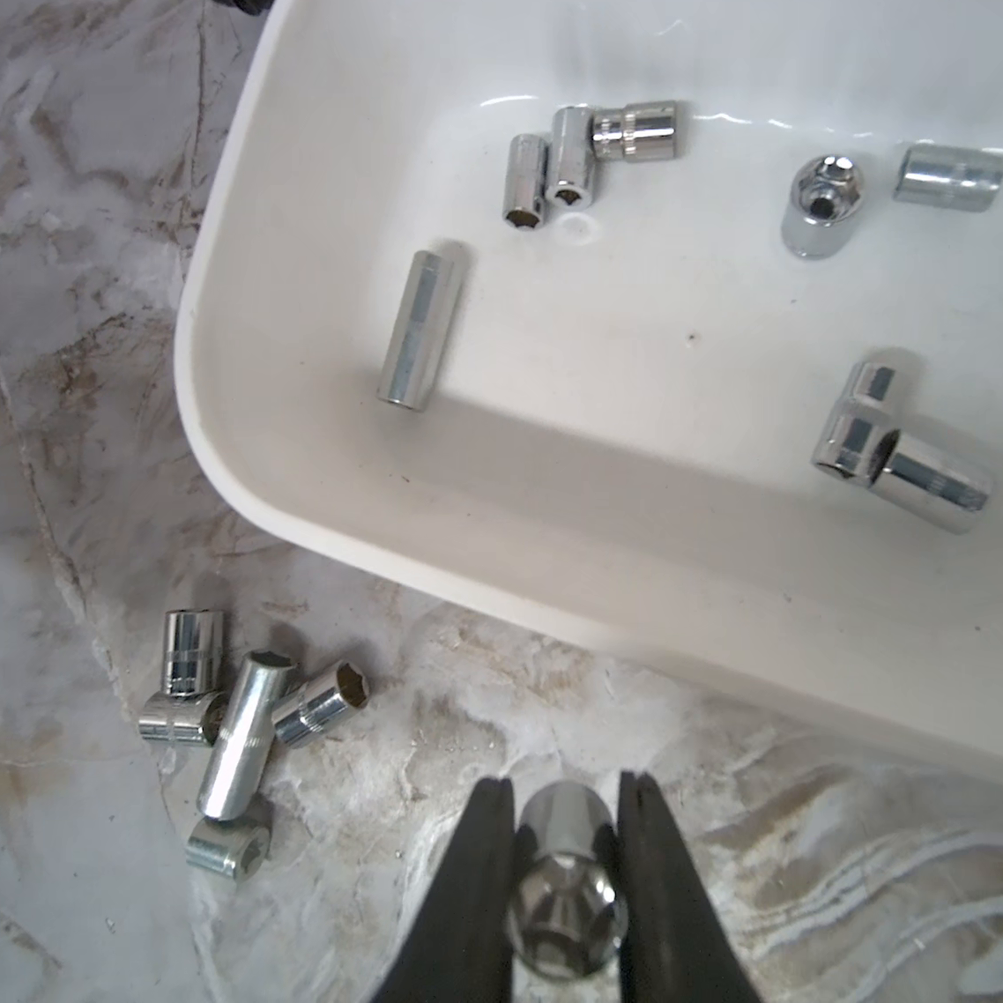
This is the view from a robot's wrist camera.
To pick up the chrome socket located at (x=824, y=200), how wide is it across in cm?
1.9 centimetres
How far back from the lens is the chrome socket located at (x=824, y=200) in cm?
16.5 centimetres
